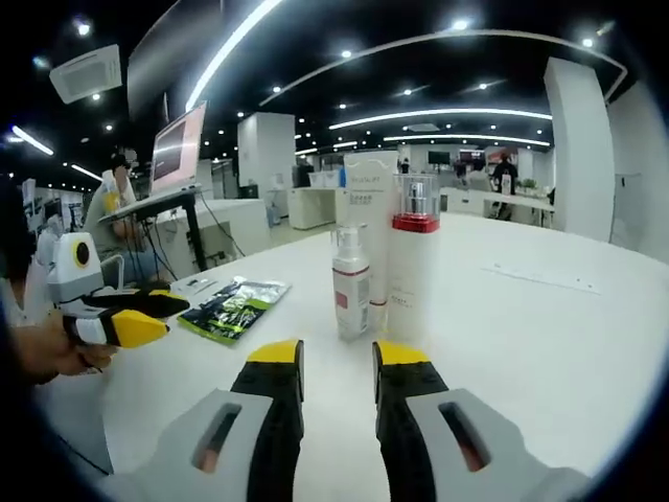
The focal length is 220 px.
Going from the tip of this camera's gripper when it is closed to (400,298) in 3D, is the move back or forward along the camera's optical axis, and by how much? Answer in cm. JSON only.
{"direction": "forward", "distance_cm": 7.1}

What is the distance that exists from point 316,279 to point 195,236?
1.782 feet

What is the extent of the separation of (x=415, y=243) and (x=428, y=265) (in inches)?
0.92

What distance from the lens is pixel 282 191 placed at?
4.366 metres

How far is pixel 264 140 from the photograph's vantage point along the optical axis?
410.5 centimetres

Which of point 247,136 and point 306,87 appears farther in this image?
point 247,136

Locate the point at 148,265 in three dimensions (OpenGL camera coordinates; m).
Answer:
(-0.887, -0.089, -0.749)

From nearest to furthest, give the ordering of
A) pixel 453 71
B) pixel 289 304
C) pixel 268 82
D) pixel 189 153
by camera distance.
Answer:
pixel 289 304 < pixel 189 153 < pixel 453 71 < pixel 268 82

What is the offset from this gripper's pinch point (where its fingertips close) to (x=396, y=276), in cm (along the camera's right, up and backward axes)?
(4.2, 2.7, -7.0)

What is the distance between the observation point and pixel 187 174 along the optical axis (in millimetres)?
466

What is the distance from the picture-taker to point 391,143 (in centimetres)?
499.1

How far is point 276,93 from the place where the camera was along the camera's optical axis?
3308 millimetres

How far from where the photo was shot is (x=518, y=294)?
0.842 ft

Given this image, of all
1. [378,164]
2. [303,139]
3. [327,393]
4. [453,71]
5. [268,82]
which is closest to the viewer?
[327,393]

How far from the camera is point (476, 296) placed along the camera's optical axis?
0.905 feet

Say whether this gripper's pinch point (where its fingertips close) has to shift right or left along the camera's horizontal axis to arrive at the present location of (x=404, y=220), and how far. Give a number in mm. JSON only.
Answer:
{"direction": "right", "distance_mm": 44}

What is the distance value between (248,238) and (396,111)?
163.32 inches

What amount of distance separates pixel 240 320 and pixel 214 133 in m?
5.786

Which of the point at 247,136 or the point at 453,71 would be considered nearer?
the point at 453,71

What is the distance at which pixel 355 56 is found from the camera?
2209mm

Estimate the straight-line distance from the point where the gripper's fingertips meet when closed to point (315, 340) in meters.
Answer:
0.116

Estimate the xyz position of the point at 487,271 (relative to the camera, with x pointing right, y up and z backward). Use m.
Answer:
(0.281, -0.048, -0.348)

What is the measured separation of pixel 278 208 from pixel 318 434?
176.85 inches

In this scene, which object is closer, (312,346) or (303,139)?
(312,346)

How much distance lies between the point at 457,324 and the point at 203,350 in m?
0.299

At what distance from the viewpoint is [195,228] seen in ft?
2.134

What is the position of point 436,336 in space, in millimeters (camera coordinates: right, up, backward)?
(108, -100, -213)
